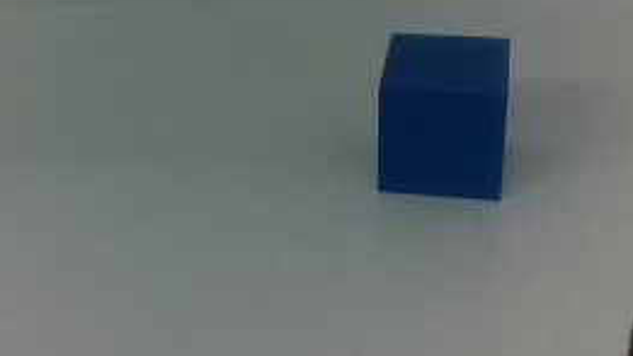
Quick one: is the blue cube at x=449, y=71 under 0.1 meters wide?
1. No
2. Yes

2.

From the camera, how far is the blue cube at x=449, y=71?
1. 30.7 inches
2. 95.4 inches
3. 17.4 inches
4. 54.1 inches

3.

